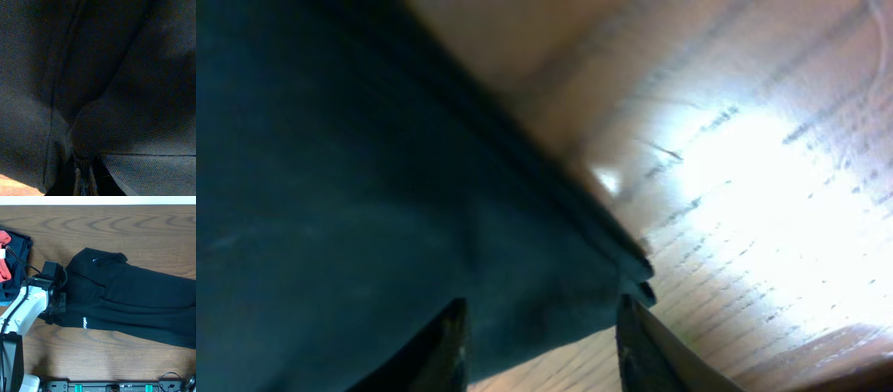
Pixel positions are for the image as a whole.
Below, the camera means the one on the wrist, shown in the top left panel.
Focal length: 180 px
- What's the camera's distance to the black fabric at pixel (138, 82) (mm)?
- 108 mm
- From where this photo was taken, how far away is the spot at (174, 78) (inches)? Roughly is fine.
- 4 in
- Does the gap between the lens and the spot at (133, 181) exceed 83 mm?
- Yes
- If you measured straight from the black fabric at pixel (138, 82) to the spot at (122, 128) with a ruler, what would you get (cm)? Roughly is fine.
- 3 cm
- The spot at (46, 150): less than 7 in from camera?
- Yes
